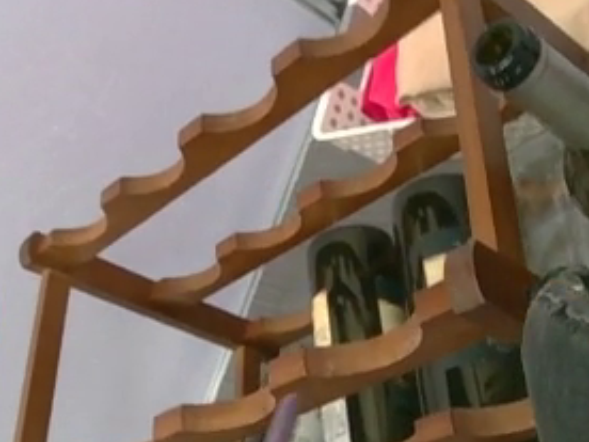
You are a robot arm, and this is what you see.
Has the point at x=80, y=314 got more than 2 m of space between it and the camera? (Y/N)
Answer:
N
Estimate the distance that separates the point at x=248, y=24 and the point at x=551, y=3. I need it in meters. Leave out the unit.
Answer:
0.438
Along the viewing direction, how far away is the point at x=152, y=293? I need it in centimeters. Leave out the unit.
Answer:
79.0
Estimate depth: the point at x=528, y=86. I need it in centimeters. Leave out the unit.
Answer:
37.5
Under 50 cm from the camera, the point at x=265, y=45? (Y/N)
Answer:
N
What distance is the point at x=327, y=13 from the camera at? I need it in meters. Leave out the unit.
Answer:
1.074
